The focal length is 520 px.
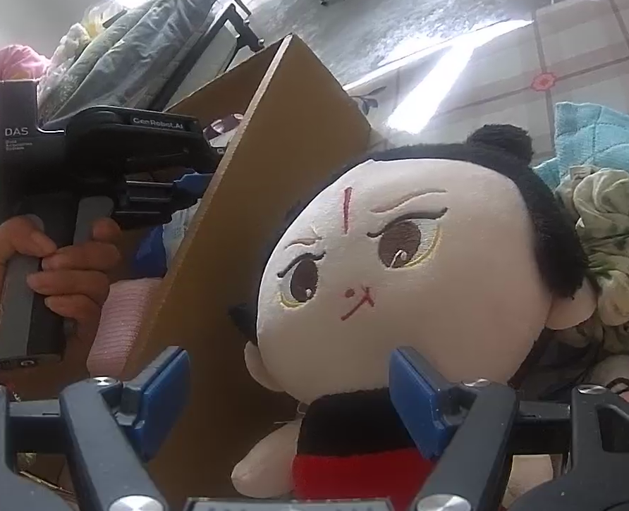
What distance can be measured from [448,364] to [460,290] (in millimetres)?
26

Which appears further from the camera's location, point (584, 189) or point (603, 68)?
point (603, 68)

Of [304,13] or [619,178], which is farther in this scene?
[304,13]

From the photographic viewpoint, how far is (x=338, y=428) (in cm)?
18.2

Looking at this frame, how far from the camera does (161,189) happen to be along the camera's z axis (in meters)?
0.349

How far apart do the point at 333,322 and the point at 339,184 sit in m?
0.068

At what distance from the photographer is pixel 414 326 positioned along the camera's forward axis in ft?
0.586

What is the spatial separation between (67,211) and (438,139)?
0.858 ft

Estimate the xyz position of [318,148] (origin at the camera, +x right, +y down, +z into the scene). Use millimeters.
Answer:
(3, -79, 385)

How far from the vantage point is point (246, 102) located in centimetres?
46.7

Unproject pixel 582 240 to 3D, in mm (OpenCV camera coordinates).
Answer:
(109, -5, 195)

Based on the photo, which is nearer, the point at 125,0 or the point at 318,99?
the point at 318,99

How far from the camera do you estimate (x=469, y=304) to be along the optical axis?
17.6 centimetres

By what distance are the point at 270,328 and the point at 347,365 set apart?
0.129ft

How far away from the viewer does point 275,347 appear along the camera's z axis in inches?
8.17

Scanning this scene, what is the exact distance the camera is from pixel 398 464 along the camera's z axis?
0.548 ft

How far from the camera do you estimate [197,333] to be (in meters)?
0.264
